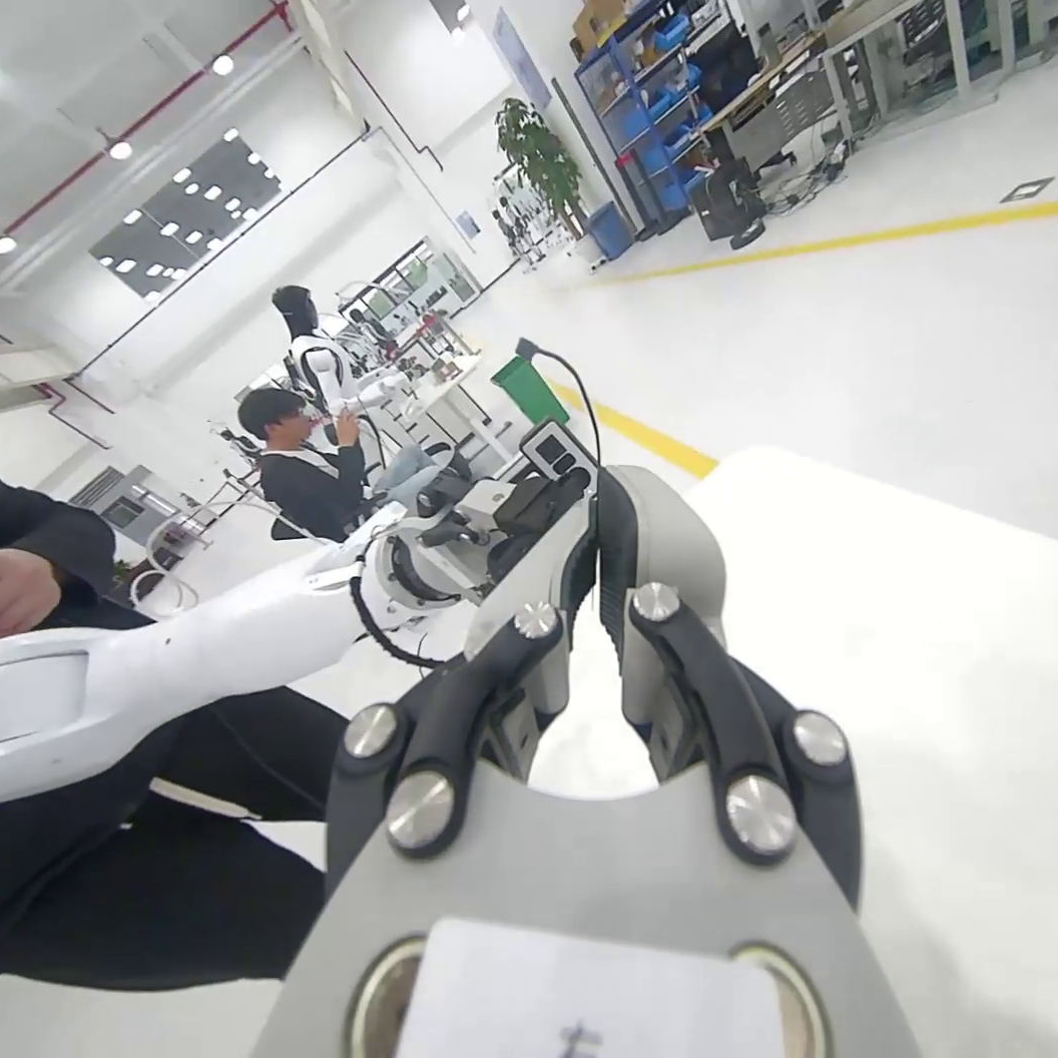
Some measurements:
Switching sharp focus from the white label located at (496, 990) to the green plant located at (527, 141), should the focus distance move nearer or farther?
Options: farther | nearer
farther

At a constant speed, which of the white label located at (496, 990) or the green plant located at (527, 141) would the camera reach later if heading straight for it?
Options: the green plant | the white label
the green plant

